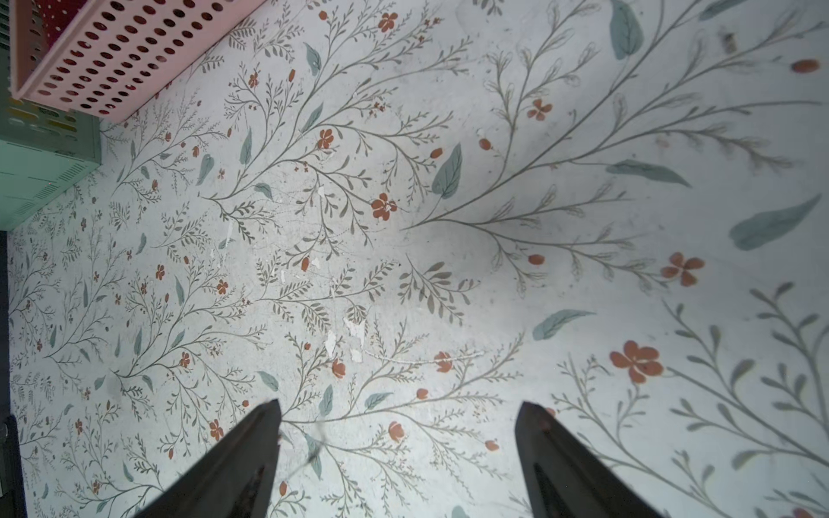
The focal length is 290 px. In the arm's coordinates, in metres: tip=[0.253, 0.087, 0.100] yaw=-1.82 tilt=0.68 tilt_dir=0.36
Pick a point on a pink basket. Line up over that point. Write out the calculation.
Pink basket: pixel (112, 57)
Going straight down, the gripper lands at: (471, 355)
Offset right in the image: about -0.326 m
Offset up in the image: about 0.240 m
Image right, in the arm's axes = (cos(yaw), sin(yaw)) = (cos(-1.82), sin(-1.82)) = (-0.247, -0.969)
Image up, in the arm's axes = (-sin(yaw), cos(yaw)) = (0.969, -0.247)
Move = offset right * image right + offset up * image up = -0.326 * (-0.247, -0.969) + 0.240 * (0.969, -0.247) = (0.313, 0.257) m
New position = tip + move = (0.253, 0.087) + (0.313, 0.257) = (0.566, 0.344) m
Length of the move = sqrt(0.313^2 + 0.257^2) = 0.405 m
Lined up already (within 0.02 m)? 0.405 >= 0.02, so no
